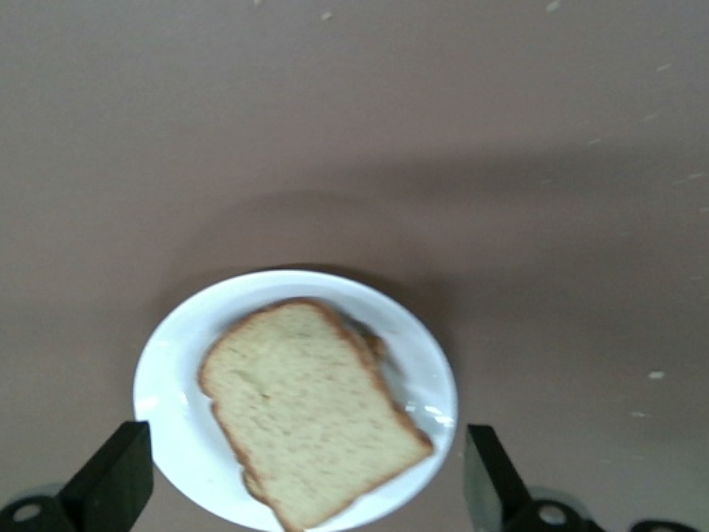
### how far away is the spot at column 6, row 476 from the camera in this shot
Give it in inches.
I'd say 17.4 in.

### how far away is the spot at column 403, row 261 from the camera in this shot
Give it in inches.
I'd say 14.6 in.

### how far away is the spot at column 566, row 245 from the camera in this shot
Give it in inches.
I'd say 14.4 in.

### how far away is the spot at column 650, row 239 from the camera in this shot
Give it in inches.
I'd say 14.3 in.

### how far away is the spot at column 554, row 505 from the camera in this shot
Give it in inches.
I'd say 4.3 in.

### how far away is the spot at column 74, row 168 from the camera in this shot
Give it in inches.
I'd say 13.6 in.

